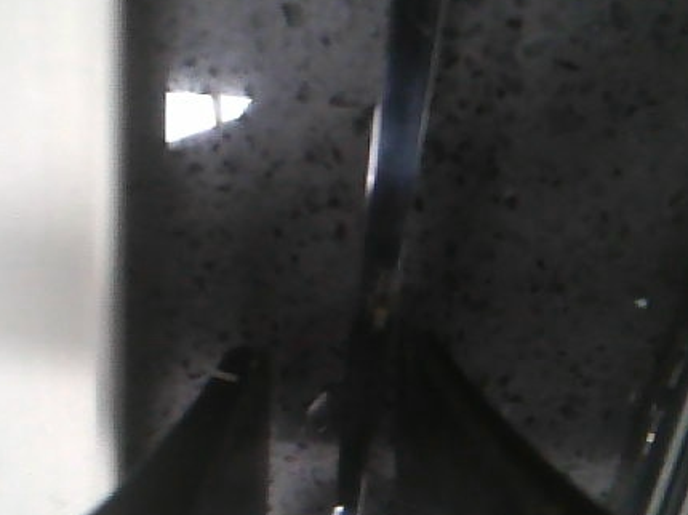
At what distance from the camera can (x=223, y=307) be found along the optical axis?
0.126 meters

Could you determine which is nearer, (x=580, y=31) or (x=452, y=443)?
(x=452, y=443)

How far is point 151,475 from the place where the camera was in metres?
0.081

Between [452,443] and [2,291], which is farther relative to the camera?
[2,291]

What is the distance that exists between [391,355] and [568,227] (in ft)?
0.113

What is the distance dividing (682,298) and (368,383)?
0.166 ft

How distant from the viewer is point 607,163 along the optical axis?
0.384ft

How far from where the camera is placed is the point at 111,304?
0.126 m

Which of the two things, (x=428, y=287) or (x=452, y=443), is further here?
(x=428, y=287)

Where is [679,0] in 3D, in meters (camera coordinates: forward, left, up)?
(0.108, -0.046, 0.035)

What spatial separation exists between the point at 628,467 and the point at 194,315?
0.076 metres

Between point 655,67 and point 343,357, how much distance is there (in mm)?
64

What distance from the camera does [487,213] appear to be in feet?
0.394

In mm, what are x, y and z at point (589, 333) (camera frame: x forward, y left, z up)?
(128, -39, -12)

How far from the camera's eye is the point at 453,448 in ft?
0.288

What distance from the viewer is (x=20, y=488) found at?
0.139 meters

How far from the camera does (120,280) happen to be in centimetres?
12.5

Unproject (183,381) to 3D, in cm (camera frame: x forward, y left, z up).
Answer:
(13.1, 2.6, -2.0)

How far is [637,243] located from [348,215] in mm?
44

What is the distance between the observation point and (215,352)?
12.9cm
